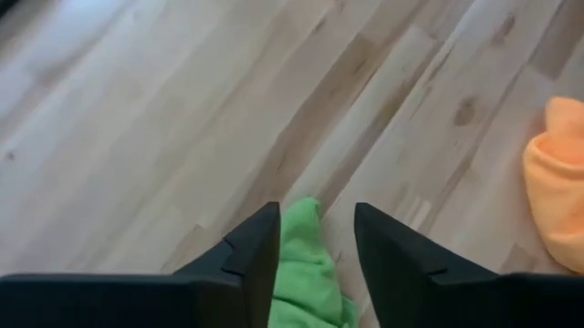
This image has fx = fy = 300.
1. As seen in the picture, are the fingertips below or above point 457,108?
In the picture, the fingertips are below point 457,108.
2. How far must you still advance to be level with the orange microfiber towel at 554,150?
For the fingertips to be even with the orange microfiber towel at 554,150, the arm must advance 7.4 inches.
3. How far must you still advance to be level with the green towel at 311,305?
For the fingertips to be even with the green towel at 311,305, the arm must advance 4.0 inches.
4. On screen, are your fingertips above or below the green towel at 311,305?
In the camera image, the fingertips are above the green towel at 311,305.
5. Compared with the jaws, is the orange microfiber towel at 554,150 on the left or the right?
To line up with the orange microfiber towel at 554,150, the gripper must shift right.
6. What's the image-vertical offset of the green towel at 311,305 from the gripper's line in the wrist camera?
The up/down move of the end effector in its own frame that lines it up with the green towel at 311,305 is 5.7 inches down.
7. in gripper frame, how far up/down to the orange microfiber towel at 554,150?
For the arm to point straight at the orange microfiber towel at 554,150, its up/down shift in the end effector's frame is 1.2 inches down.
